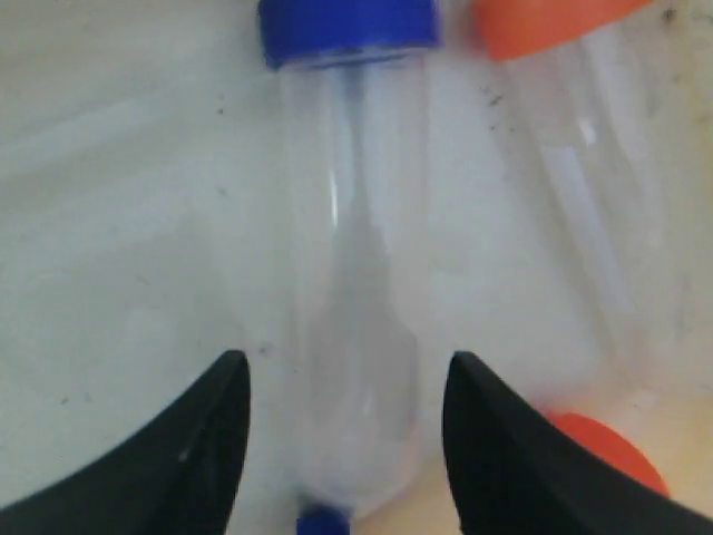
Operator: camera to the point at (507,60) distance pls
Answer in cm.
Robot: About 12.4 centimetres.
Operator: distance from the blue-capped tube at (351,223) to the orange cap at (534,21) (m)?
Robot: About 0.056 metres.
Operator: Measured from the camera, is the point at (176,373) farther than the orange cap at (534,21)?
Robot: Yes.
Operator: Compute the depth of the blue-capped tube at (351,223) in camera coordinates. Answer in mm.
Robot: About 127 millimetres.
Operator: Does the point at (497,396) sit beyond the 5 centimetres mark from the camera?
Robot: Yes.
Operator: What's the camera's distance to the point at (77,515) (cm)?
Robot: About 6.2 centimetres.
